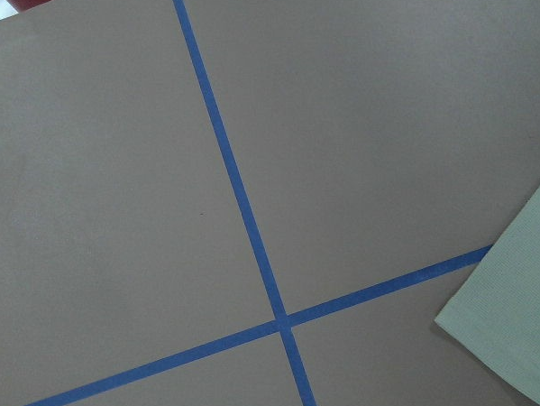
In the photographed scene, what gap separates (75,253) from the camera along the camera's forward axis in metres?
0.38

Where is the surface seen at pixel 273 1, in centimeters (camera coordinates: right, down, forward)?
(0.4, -20.4, 42.5)

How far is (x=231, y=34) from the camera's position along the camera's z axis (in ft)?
1.38

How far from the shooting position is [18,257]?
38.7cm

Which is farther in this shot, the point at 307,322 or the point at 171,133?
the point at 171,133

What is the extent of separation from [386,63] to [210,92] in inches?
6.67

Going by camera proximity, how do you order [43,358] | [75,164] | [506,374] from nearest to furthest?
1. [506,374]
2. [43,358]
3. [75,164]

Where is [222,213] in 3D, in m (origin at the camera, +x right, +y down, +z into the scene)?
(-0.043, 0.009, 0.377)

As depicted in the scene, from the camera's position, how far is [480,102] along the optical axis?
0.38 m

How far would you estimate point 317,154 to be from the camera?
38.1cm

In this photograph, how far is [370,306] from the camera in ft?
1.13

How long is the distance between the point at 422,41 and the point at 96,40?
0.33m

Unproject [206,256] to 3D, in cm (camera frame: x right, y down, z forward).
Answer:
(-5.5, 4.7, 36.9)

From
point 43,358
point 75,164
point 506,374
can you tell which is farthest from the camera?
point 75,164

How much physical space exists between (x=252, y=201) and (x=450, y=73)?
0.22 metres

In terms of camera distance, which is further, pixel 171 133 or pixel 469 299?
pixel 171 133

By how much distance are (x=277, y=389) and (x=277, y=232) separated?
0.420 ft

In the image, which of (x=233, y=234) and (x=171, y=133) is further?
(x=171, y=133)

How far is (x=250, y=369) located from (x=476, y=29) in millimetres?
370

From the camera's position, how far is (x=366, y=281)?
35.0 centimetres

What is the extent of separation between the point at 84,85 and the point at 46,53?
6.1 cm

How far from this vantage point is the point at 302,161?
381mm

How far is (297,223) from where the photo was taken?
0.37 metres
